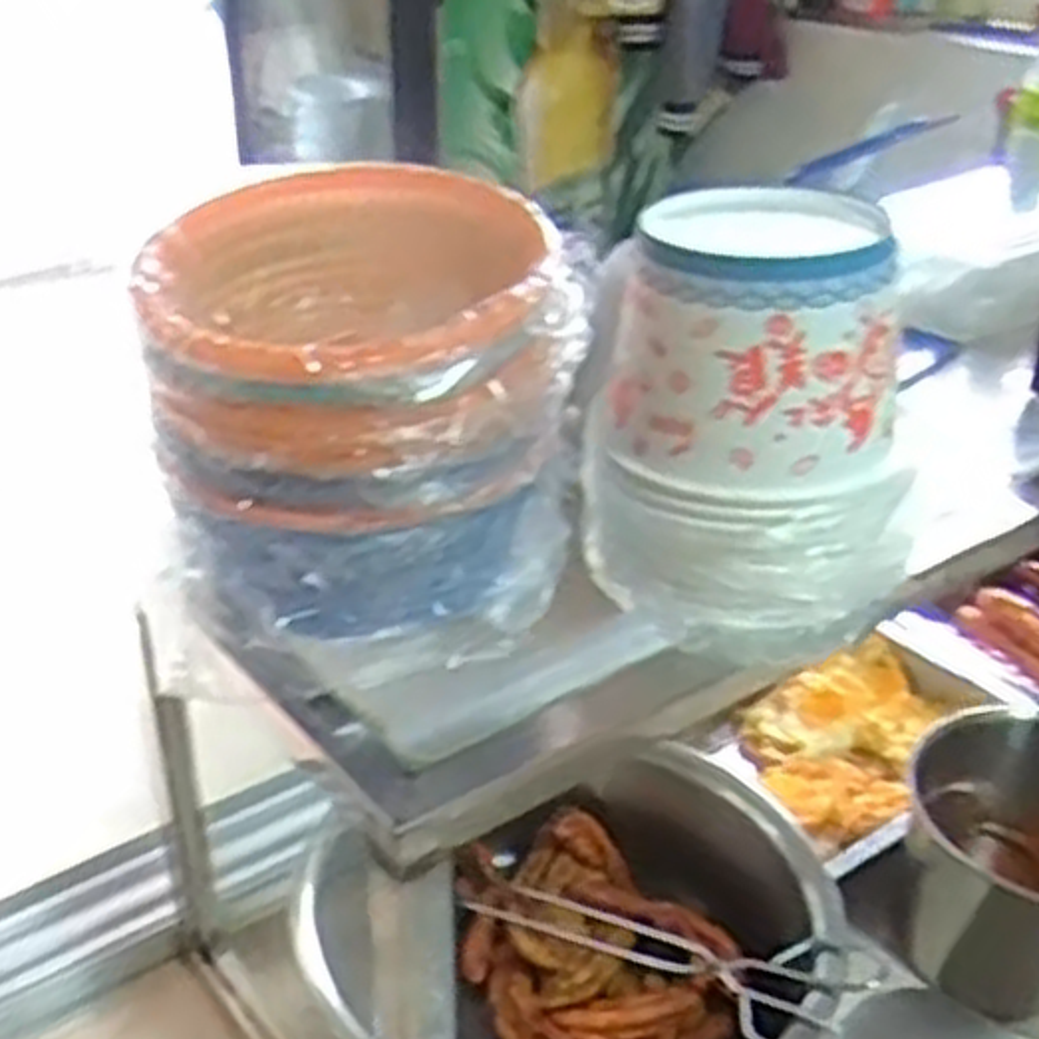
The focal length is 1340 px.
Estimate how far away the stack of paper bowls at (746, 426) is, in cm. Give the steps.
Opposite edges: (749, 187), (749, 665)
Physical span ≈ 20.8 cm
Span in pixels = 665 − 187 = 478 px
Distance from the camera = focal length × physical span / span in pixels = 1340 × 20.8 / 478 = 58.3 cm
